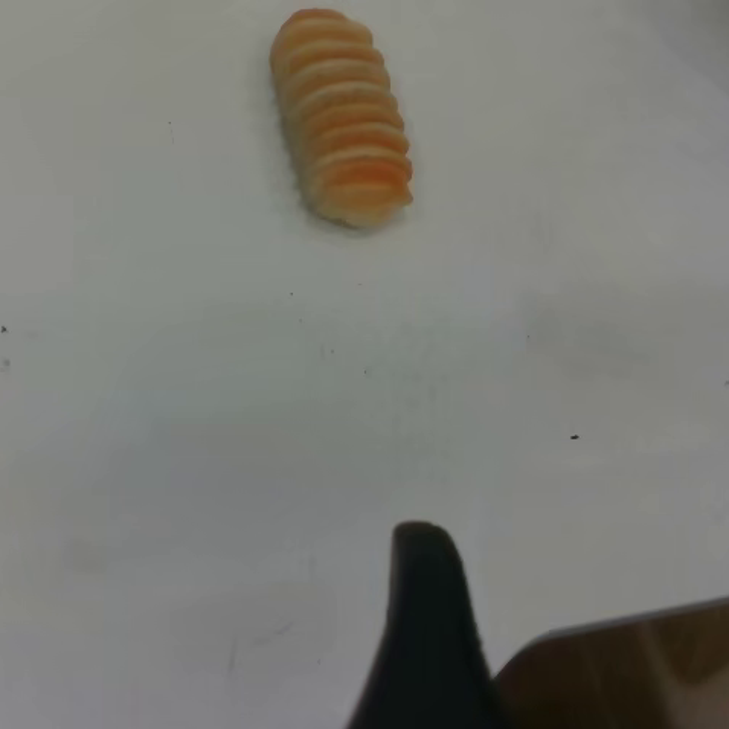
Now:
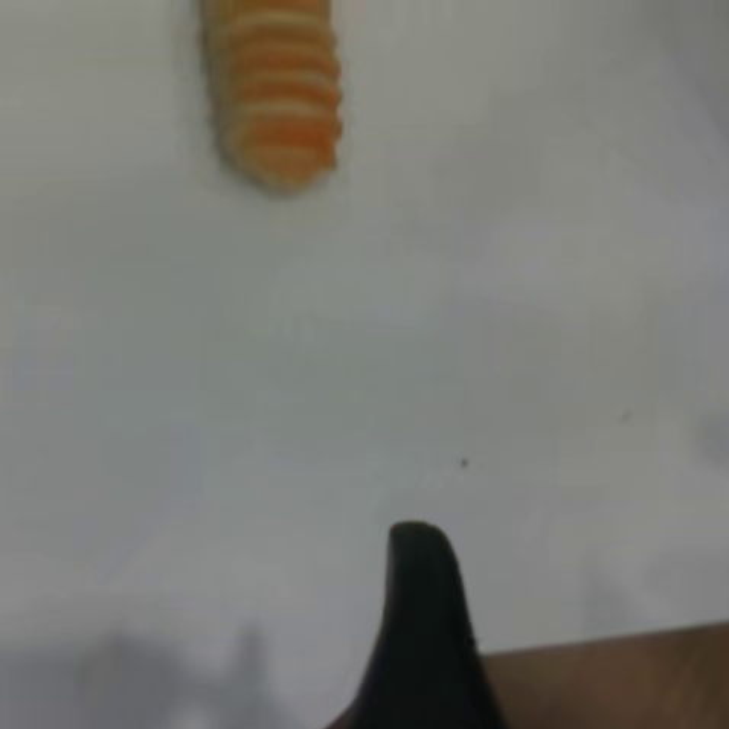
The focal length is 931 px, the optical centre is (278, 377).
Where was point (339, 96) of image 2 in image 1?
[406, 144]
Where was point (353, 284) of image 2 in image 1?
[438, 301]
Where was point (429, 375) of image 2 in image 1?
[522, 372]
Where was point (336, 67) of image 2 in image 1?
[400, 122]
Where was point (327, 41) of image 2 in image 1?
[389, 103]
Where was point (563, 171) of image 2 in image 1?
[624, 187]
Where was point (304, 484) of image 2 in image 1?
[413, 477]
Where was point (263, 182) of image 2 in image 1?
[346, 224]
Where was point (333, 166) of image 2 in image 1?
[407, 200]
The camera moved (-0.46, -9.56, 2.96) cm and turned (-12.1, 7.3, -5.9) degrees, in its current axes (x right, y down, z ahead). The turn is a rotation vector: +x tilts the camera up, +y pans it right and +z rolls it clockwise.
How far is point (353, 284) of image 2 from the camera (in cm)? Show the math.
In image 1: (438, 301)
Lens distortion: small
With the camera's turn undone = (438, 301) rotated by (12.1, -7.3, 5.9) degrees = (339, 111)
Shift in y = 111 - 284 = -173 px
Pixels from centre = 111 - 377 = -266 px
Depth = (focal length · move down - pixels from centre · move ahead) / shift = (931 · (-9.56) - (-266) · 2.96) / (-173) = (-8900.36 - (-787.36)) / (-173) = -8113 / (-173) = 46.9 cm
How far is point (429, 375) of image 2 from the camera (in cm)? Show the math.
In image 1: (522, 372)
Lens distortion: small
With the camera's turn undone = (522, 372) rotated by (12.1, -7.3, 5.9) degrees = (412, 194)
Shift in y = 194 - 375 = -181 px
Pixels from centre = 194 - 377 = -183 px
Depth = (focal length · move down - pixels from centre · move ahead) / shift = (931 · (-9.56) - (-183) · 2.96) / (-181) = (-8900.36 - (-541.68)) / (-181) = -8358.68 / (-181) = 46.2 cm
